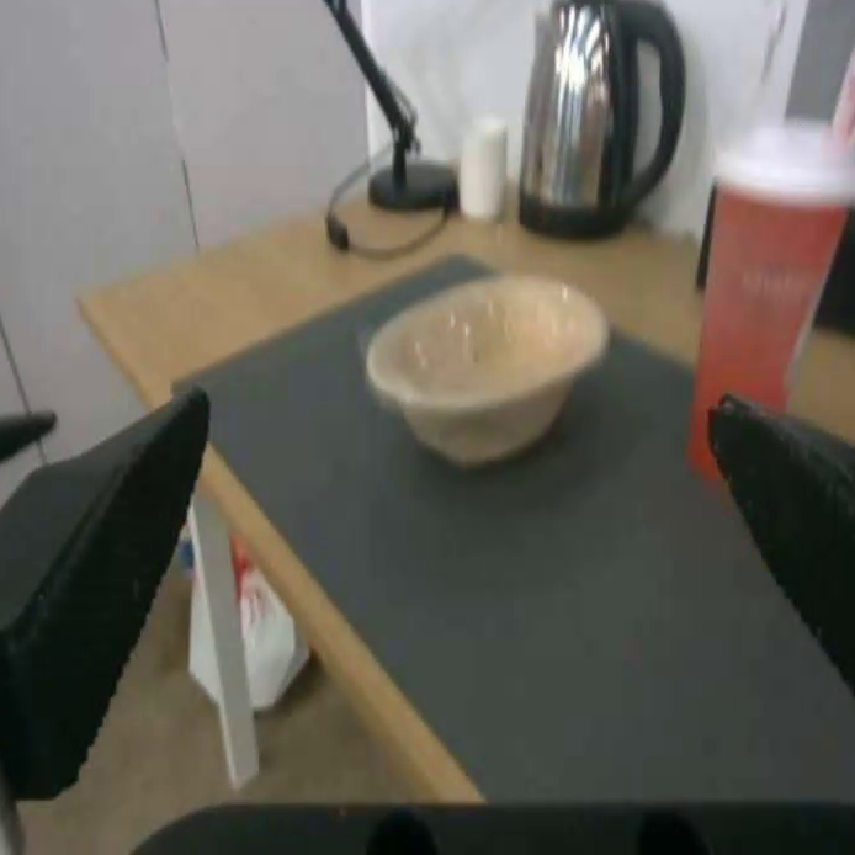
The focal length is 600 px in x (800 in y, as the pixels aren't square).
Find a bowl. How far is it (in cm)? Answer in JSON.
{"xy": [487, 364], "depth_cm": 54.4}
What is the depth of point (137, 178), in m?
1.202
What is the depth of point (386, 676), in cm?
35.0
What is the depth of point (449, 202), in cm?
92.5
